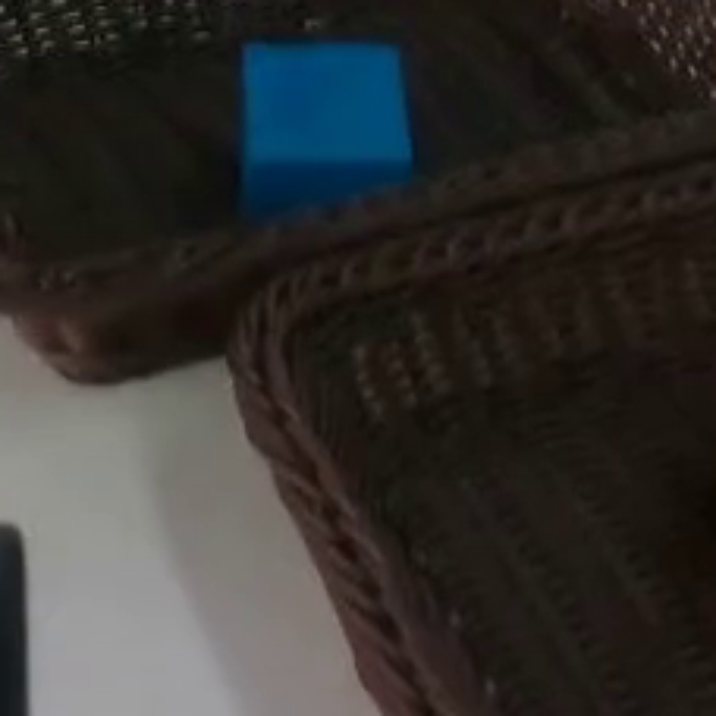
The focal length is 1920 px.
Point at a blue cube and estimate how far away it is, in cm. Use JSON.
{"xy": [328, 124], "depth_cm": 58.1}
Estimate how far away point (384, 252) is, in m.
0.542
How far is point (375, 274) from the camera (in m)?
0.538
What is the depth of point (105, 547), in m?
0.546
